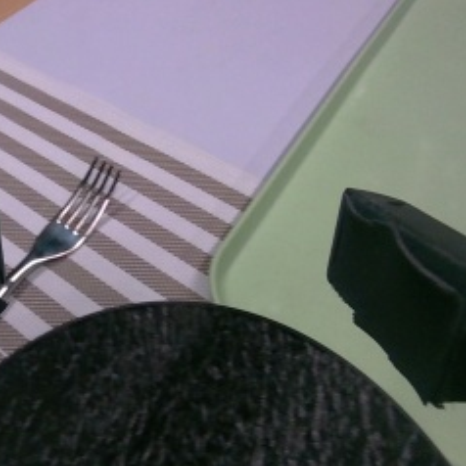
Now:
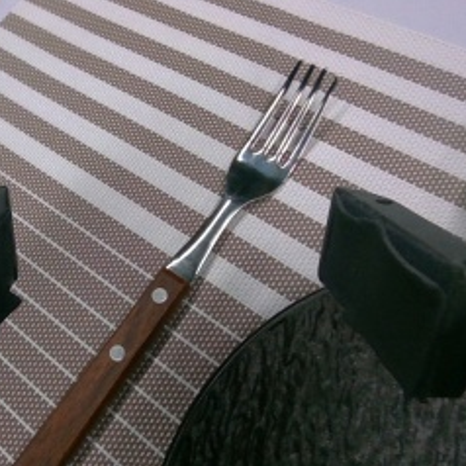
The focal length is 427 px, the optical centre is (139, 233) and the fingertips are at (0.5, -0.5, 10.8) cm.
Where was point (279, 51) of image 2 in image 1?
[87, 147]
